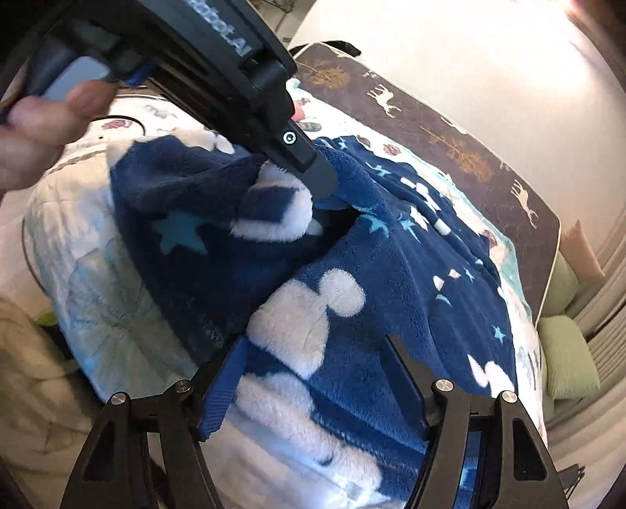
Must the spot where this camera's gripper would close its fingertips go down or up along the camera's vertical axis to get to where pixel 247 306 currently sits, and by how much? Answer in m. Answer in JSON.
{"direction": "up", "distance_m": 0.021}

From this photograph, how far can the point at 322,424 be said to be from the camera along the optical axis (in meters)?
0.093

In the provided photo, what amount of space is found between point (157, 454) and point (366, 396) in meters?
0.104

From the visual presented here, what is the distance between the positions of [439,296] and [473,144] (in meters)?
1.312

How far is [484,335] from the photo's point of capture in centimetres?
17.8

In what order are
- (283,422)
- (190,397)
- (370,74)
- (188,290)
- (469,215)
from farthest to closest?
(370,74), (469,215), (188,290), (283,422), (190,397)

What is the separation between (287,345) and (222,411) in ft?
0.135

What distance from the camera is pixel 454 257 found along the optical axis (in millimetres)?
285

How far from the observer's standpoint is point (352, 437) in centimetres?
9.2

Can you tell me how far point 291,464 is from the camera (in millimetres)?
84

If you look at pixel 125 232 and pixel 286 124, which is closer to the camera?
pixel 286 124

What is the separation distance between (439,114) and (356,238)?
55.71 inches

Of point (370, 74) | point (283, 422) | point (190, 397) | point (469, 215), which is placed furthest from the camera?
point (370, 74)

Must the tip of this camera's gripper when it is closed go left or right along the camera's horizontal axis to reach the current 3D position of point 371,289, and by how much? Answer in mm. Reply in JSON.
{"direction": "right", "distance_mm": 31}

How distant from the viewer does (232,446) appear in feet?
0.271

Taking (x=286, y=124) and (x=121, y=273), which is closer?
(x=286, y=124)

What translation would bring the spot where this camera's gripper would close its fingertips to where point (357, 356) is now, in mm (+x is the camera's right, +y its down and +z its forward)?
(19, 3, -17)

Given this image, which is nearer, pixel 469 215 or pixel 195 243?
pixel 195 243

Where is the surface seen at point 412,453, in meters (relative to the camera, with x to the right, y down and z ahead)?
(0.048, 0.090, 0.089)

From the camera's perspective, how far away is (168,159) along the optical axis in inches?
5.24

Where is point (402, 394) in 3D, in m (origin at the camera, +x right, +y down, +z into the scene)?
(0.034, 0.047, 0.081)

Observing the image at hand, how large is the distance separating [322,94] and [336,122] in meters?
0.309

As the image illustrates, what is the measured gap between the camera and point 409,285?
147mm

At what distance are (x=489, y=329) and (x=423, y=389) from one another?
181 mm

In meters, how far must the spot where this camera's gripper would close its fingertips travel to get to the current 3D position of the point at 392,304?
0.048

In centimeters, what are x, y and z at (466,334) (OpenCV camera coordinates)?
(12.1, 4.8, 16.3)

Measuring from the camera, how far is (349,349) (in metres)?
0.113
